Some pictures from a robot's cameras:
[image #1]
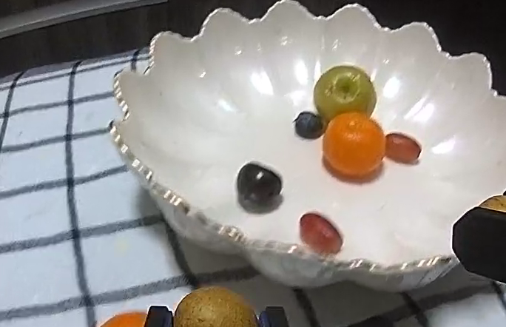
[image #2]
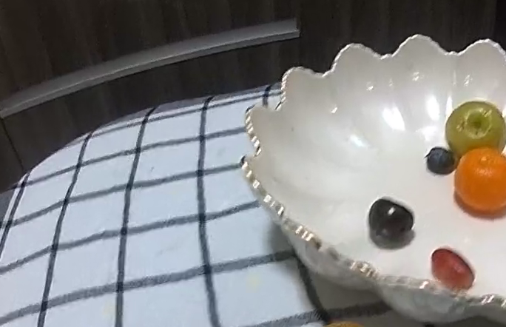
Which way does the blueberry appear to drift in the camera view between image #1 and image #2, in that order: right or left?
right

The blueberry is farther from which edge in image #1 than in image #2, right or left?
right

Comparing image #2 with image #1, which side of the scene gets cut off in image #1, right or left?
left

